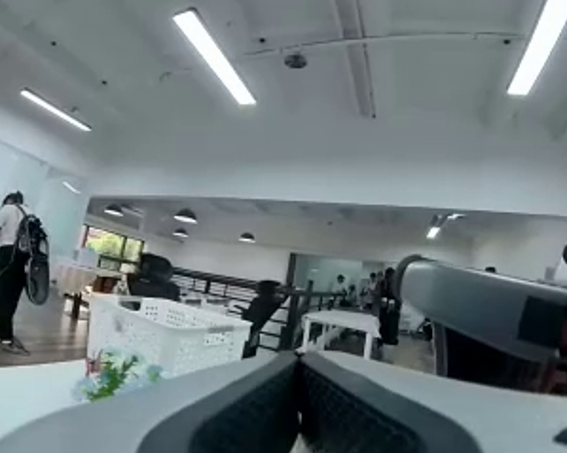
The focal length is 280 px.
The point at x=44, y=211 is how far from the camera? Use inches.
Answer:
178.7 inches.
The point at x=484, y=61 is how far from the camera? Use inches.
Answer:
92.0 inches.
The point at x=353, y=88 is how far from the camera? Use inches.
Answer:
124.5 inches.
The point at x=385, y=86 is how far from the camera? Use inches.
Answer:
120.2 inches.
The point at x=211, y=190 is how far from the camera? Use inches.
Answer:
169.2 inches.
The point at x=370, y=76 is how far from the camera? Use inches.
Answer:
114.6 inches.
